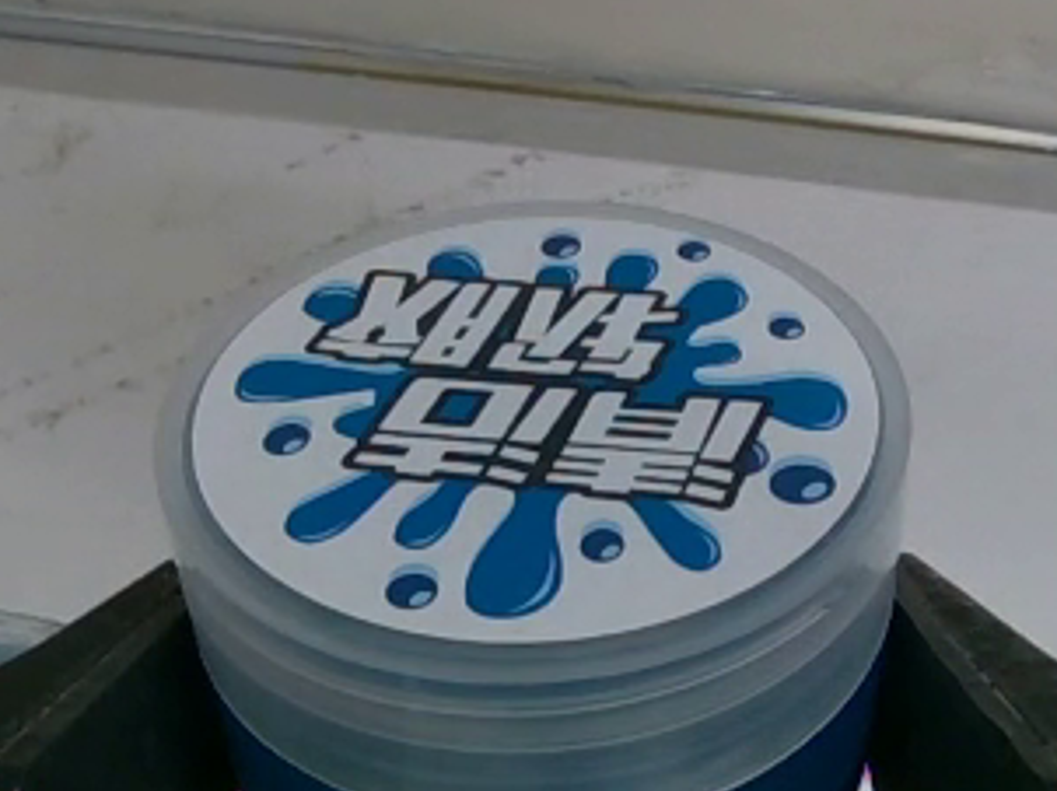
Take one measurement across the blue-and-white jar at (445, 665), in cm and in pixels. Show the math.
True size ≈ 5.4 cm
Endpoints: (208, 665), (873, 665)
Size in pixels = 873 - 208 = 665 px
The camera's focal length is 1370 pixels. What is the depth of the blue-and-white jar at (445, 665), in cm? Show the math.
Distance from the camera = focal length × true size / size in pixels = 1370 × 5.4 / 665 = 11.1 cm
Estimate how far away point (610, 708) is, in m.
0.093
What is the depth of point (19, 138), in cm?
31.8
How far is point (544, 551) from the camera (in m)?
0.097
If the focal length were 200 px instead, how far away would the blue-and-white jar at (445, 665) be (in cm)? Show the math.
Distance from the camera = focal length × true size / size in pixels = 200 × 5.4 / 665 = 1.6 cm
